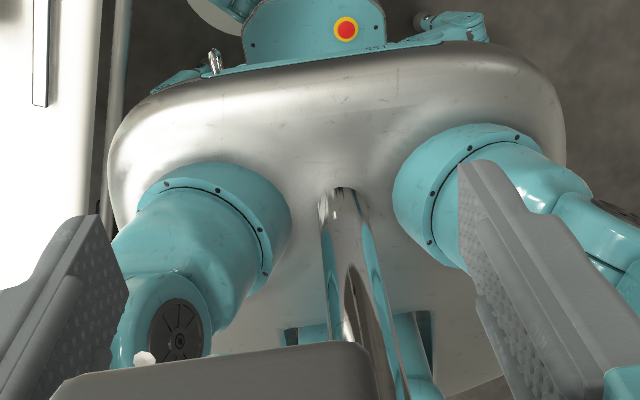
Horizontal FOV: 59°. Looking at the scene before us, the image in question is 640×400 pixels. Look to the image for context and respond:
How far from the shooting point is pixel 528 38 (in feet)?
4.60

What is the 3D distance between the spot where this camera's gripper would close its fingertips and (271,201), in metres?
0.42

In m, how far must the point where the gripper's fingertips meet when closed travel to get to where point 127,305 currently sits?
0.30

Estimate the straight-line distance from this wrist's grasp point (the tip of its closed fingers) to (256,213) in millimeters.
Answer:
392

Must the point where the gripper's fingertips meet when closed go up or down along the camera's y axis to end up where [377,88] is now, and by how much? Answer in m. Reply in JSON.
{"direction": "up", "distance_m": 0.116}

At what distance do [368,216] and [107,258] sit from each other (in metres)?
0.44

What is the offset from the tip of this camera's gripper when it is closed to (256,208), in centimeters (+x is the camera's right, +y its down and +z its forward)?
(-5.1, 0.0, 39.2)

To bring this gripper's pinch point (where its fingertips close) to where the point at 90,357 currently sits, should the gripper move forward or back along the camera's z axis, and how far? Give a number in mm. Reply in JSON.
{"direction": "back", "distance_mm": 23}

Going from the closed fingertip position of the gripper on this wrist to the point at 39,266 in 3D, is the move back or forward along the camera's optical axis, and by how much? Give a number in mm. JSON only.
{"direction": "back", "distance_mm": 25}

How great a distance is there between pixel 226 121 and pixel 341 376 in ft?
1.71

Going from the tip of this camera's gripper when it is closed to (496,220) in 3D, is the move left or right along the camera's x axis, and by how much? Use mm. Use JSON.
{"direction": "right", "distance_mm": 48}

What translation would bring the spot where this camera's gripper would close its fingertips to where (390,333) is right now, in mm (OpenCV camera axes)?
(61, 89, 259)

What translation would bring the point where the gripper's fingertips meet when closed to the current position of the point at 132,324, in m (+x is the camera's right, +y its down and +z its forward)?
(-0.125, 0.081, 0.251)

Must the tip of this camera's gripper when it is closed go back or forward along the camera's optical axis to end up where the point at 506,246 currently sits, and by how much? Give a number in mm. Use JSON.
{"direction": "back", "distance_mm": 41}

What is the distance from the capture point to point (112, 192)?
599 millimetres

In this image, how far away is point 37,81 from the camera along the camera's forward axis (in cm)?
62.7

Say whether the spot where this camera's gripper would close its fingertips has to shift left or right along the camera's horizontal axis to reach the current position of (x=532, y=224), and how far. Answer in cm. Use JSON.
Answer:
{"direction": "right", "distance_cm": 5.4}

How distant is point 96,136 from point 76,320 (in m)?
1.46

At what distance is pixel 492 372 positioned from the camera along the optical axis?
2.458 ft

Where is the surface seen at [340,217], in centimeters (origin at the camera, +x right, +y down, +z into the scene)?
(1.9, 1.7, 54.3)
